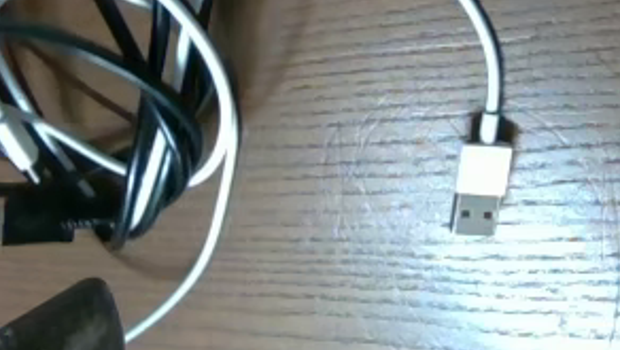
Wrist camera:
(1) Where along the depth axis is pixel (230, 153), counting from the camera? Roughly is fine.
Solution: 208 millimetres
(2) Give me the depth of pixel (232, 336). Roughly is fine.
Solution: 249 millimetres
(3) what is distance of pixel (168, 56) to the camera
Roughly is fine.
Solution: 206 millimetres
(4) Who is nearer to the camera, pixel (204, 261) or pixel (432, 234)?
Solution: Pixel (432, 234)
